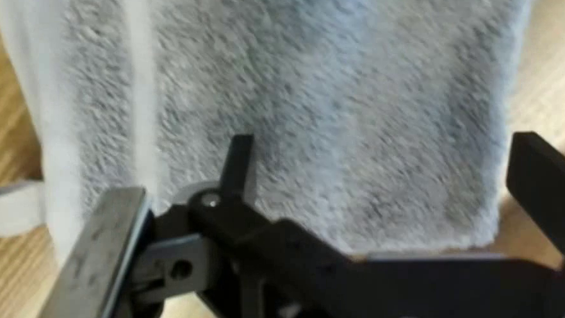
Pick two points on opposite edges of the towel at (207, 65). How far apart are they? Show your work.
Actual span ≈ 19.1 cm
Endpoints: (13, 65), (517, 65)
Apparent span = 517 - 13 = 504 px
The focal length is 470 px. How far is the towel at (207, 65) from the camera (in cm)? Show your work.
Depth = focal length × actual span / apparent span = 470 × 19.1 / 504 = 17.8 cm
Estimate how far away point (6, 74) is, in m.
0.18
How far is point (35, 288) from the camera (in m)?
0.22
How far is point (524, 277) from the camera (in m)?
0.09
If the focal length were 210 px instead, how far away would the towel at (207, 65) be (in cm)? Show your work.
Depth = focal length × actual span / apparent span = 210 × 19.1 / 504 = 8.0 cm
